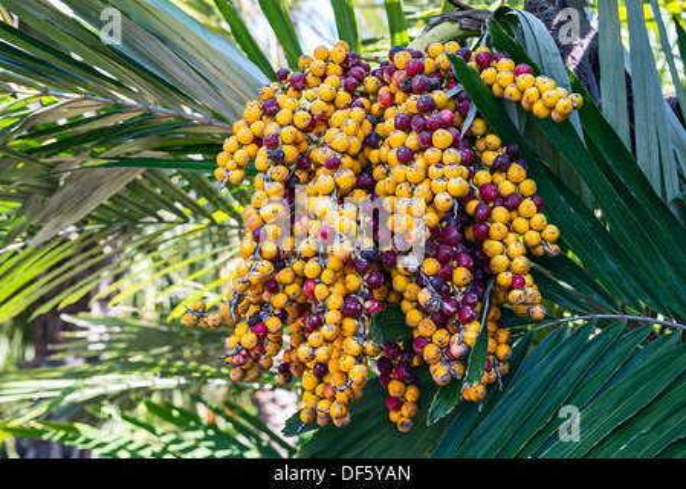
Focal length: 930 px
Q: Distance from the fruit bunch at x=382, y=225 to the sunlit leaf blade at x=559, y=200?
[a] 282 mm [b] 150 mm [c] 80 mm
A: [b] 150 mm
Q: Camera-wise, the spot at pixel x=685, y=266 or the spot at pixel x=84, y=57, which is closer?
[a] the spot at pixel x=84, y=57 [b] the spot at pixel x=685, y=266
A: [b] the spot at pixel x=685, y=266
Q: How far apart, point to point, are the spot at pixel x=448, y=324 and the spot at pixel x=420, y=254?
[a] 55 mm [b] 37 mm [c] 25 mm
A: [a] 55 mm
Q: distance from camera to the spot at pixel x=420, y=254?
[a] 382 mm [b] 646 mm
A: [b] 646 mm
Q: distance camera the sunlit leaf blade at x=559, y=200
[a] 455 mm [b] 720 mm
A: [b] 720 mm
Q: 400 mm: is the fruit bunch farther than that from the camera?
[a] No [b] Yes
A: [b] Yes
Q: How far off is the spot at pixel x=448, y=324 from whoever took this picture?
[a] 657 mm [b] 317 mm
A: [a] 657 mm
